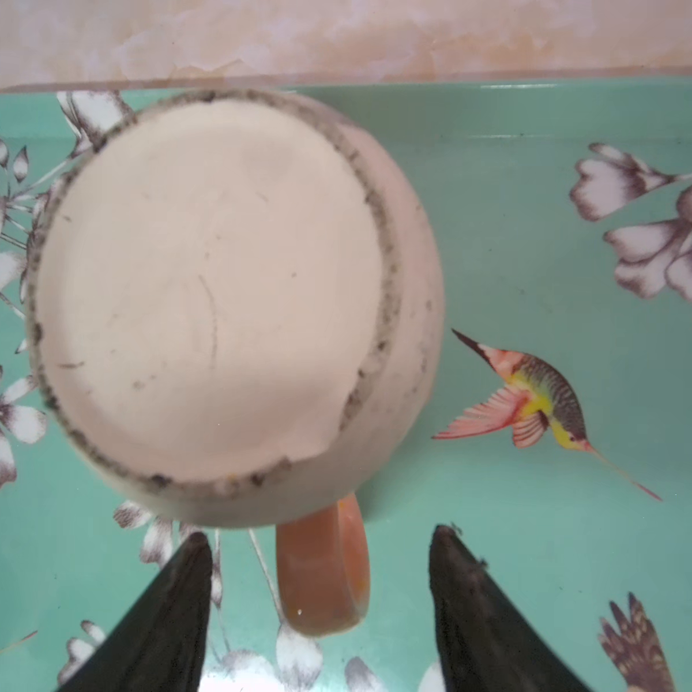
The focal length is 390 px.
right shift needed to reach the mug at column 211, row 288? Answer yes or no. no
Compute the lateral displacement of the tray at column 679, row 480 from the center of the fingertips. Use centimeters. right 12.4 cm
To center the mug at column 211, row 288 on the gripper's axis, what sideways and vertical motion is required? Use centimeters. left 2.1 cm, up 6.2 cm
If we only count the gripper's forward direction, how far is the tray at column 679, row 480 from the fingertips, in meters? 0.037 m
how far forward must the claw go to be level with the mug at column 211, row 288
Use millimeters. 6 mm
